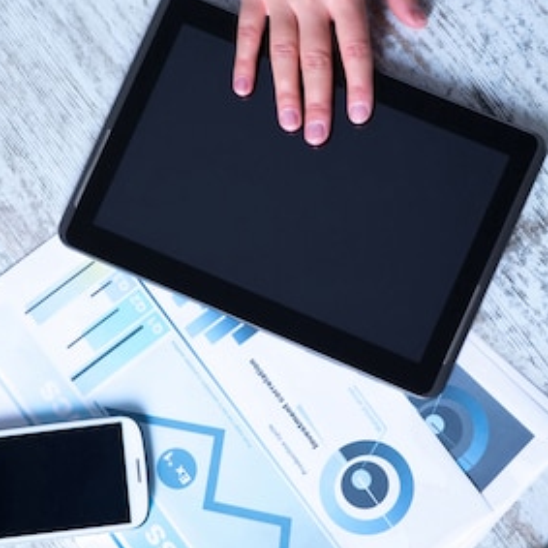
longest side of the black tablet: 25 centimetres.
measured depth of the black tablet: 81 centimetres.
